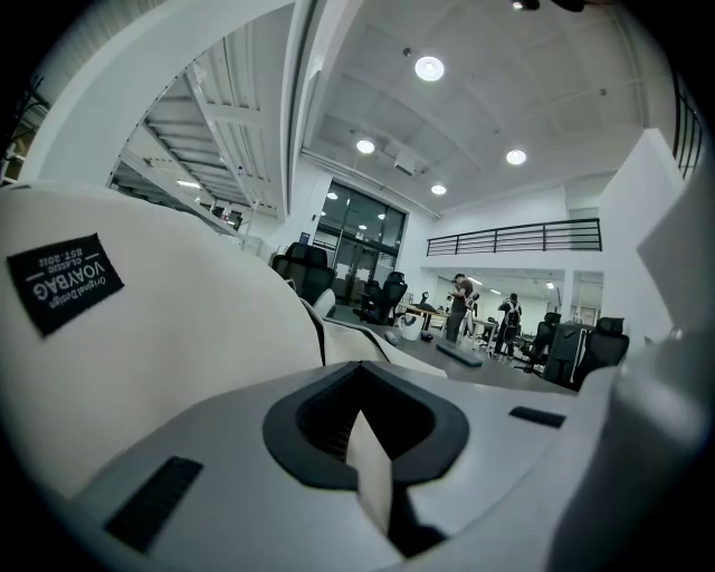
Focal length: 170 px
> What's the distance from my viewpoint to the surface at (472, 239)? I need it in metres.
Approximately 5.256 metres.
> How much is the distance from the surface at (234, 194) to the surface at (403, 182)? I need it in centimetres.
Somewhere around 635.7 centimetres.
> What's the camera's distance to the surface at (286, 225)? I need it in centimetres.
Somewhere near 510.7 centimetres.
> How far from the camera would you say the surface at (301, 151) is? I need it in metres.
It's 4.619 metres away.
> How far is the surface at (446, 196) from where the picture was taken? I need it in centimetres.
The camera is 620.3 centimetres from the surface at (446, 196).
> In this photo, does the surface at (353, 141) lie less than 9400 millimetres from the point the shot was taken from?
Yes
